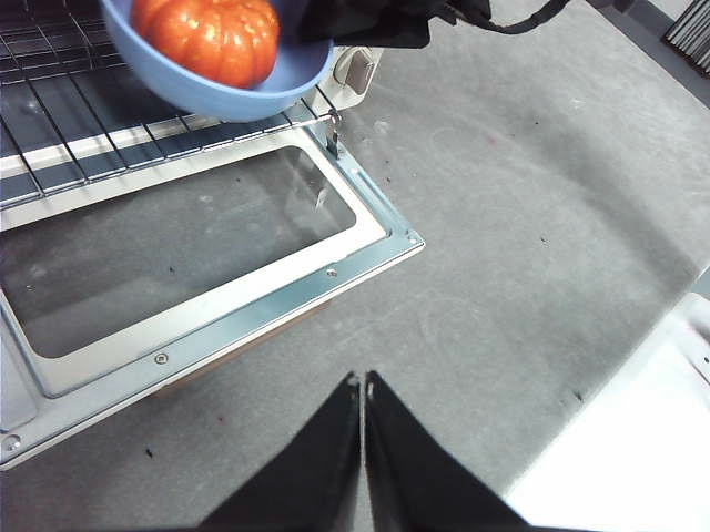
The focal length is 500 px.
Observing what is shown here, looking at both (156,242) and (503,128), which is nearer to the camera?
(156,242)

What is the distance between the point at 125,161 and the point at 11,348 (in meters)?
0.141

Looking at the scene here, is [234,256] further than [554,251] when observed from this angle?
No

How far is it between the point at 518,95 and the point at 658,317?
0.314 meters

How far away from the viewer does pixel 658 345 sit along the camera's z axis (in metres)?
0.480

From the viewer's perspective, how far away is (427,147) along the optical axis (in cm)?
52.3

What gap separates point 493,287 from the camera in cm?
44.9

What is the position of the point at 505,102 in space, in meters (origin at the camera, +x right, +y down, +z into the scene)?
(0.173, -0.202, 0.619)

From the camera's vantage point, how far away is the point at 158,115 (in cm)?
40.5

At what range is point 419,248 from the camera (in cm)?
38.9

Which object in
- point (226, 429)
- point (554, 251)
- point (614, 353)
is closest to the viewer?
point (226, 429)

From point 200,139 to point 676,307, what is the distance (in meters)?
0.485

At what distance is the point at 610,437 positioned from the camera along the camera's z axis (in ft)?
1.329

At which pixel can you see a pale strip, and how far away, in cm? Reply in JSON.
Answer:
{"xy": [631, 453], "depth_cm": 40.3}

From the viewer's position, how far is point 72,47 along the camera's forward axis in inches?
15.62

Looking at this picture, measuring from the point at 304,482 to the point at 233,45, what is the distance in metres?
0.262

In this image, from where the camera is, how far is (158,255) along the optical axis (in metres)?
0.357

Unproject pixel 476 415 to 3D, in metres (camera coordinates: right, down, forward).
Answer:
(0.084, 0.111, 0.376)
